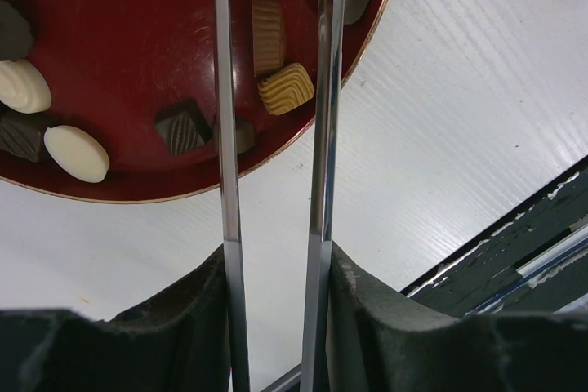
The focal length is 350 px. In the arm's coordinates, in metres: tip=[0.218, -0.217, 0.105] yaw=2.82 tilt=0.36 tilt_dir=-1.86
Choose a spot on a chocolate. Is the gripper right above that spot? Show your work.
Chocolate: pixel (285, 87)
Going straight down, the gripper lands at: (282, 153)
Offset right in the picture ≈ 0.002 m
Offset up in the picture ≈ 0.048 m
Picture right, in the arm's axes = (cos(yaw), sin(yaw)) = (cos(2.82), sin(2.82)) = (-0.949, 0.316)
Picture up, in the arm's axes = (-sin(yaw), cos(yaw)) = (-0.316, -0.949)
Move = offset right × picture right + offset up × picture up = 0.002 × (-0.949, 0.316) + 0.048 × (-0.316, -0.949) = (-0.017, -0.045) m
Goal = tip + move = (0.218, -0.217) + (-0.017, -0.045) = (0.201, -0.262) m
Length of the move = √((-0.017)² + (-0.045)²) = 0.048 m
Lined up (within 0.02 m)? 0.048 ≥ 0.02, so no
